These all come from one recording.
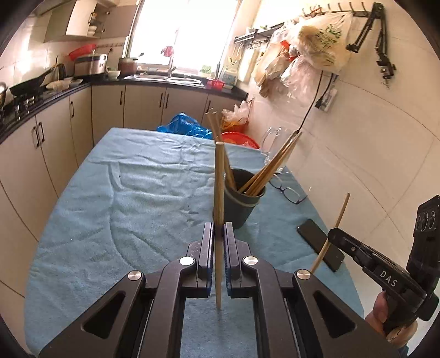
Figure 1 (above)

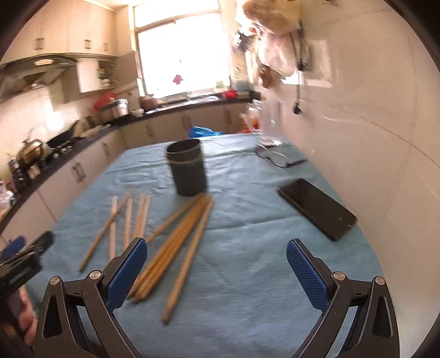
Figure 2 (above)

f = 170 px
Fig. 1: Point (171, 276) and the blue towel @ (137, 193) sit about 31.6 centimeters from each other.
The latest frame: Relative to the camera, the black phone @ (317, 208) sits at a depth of 26.3 centimeters.
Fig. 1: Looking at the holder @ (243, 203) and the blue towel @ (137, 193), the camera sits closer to the holder.
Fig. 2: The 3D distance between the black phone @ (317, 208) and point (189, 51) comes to 222.0 centimeters.
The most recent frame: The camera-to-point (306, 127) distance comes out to 63.2 centimeters.
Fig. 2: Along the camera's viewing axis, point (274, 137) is 53.3 centimeters out.
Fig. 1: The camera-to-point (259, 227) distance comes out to 36.9 centimeters.
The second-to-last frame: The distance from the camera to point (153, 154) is 46.5 centimeters.
